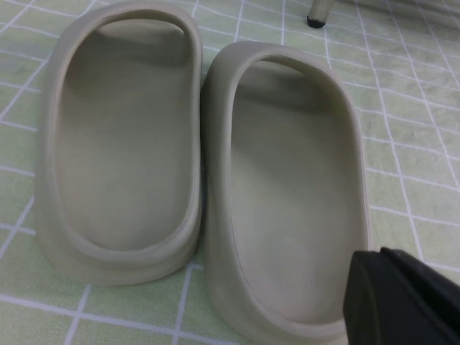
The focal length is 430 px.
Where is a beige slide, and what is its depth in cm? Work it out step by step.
Location: (117, 168)
Edges: (38, 142), (199, 143)
Apparent span = sqrt((199 - 38)^2 + (143 - 142)^2) = 161 px
Actual span ≈ 8.8 cm
Depth = focal length * actual span / apparent span = 430 * 8.8 / 161 = 23.5 cm
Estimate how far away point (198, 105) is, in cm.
26.4
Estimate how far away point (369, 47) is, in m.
0.474
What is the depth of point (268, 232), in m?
0.241
